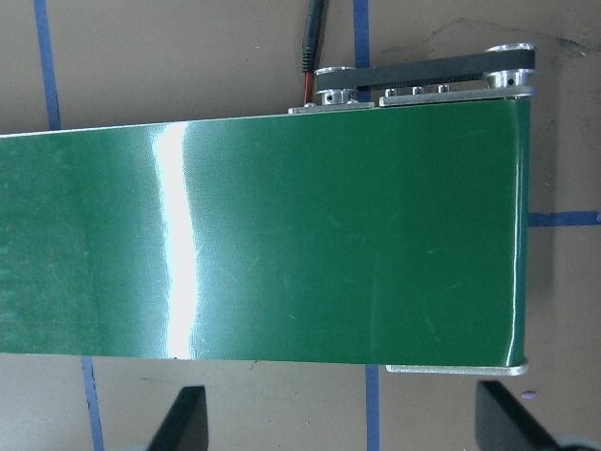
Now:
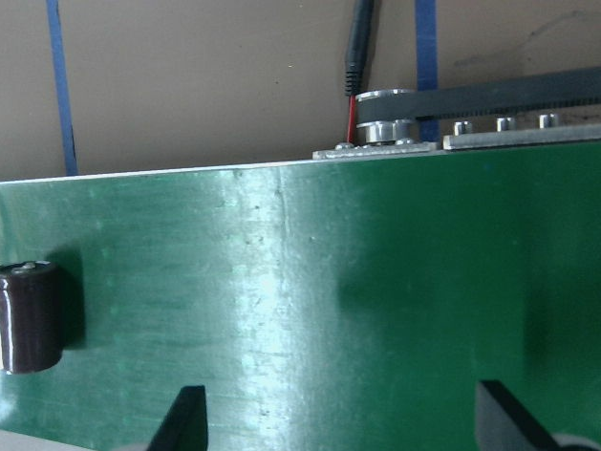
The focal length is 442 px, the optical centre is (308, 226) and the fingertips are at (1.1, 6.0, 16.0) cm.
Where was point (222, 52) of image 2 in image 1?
[199, 33]
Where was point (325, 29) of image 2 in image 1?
[286, 20]
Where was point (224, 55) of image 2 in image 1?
[201, 36]
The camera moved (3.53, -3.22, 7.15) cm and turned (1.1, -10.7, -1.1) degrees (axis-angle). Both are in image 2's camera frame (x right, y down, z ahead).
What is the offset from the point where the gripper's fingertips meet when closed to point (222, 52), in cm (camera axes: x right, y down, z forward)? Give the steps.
Match in image 1: (199, 33)
Lens distortion: small
With the camera's turn undone = (199, 33) rotated by (-1.1, 10.7, 1.1) degrees = (288, 47)
Disparity in x = 288 - 222 = 66 px
Pixels from centre = 288 - 308 = -20 px
Depth = (focal length × move right - pixels from centre × move ahead) / disparity = (442 × 3.53 - (-20) × 7.15) / 66 = (1560.26 - (-143)) / 66 = 1703.26 / 66 = 25.8 cm
Right of the camera = (x - centre x) × depth / focal length = (222 - 308) × 25.8 / 442 = -5.0 cm
Down from the camera = (y - centre y) × depth / focal length = (52 - 226) × 25.8 / 442 = -10.2 cm
Offset = (right, down, depth) - fingertips = (-5.0, -10.2, 25.8) - (1.1, 6.0, 16.0) = (-6.1, -16.2, 9.8) cm
Between the fingers? no
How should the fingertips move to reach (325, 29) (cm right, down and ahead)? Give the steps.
Match in image 1: (286, 20)
Lens distortion: small
With the camera's turn undone = (286, 20) rotated by (-1.1, 10.7, 1.1) degrees = (373, 29)
Disparity in x = 373 - 325 = 48 px
Pixels from centre = 373 - 308 = 65 px
Depth = (focal length × move right - pixels from centre × move ahead) / disparity = (442 × 3.53 - 65 × 7.15) / 48 = (1560.26 - 464.75) / 48 = 1095.51 / 48 = 22.8 cm
Right of the camera = (x - centre x) × depth / focal length = (325 - 308) × 22.8 / 442 = 0.9 cm
Down from the camera = (y - centre y) × depth / focal length = (29 - 226) × 22.8 / 442 = -10.2 cm
Offset = (right, down, depth) - fingertips = (0.9, -10.2, 22.8) - (1.1, 6.0, 16.0) = (-0.2, -16.2, 6.8) cm
Between the fingers? no
